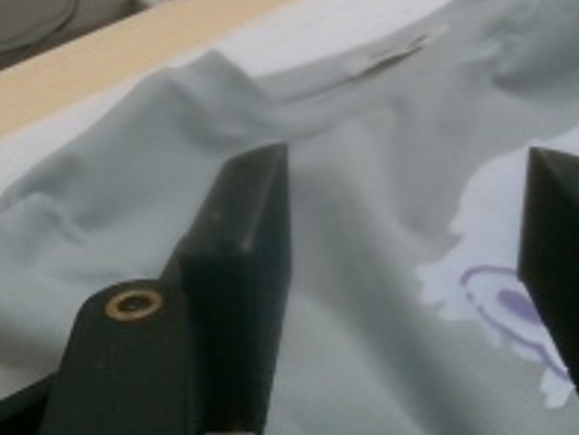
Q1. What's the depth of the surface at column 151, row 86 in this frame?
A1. 23.2 centimetres

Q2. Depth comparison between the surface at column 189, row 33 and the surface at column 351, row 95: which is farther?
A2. the surface at column 189, row 33

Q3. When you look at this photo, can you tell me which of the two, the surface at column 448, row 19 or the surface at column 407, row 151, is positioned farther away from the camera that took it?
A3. the surface at column 448, row 19

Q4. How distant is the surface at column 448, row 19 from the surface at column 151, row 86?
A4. 14.1 centimetres

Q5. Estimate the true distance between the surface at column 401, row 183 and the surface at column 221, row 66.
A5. 8.3 centimetres

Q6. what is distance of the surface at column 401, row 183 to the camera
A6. 21.5 centimetres

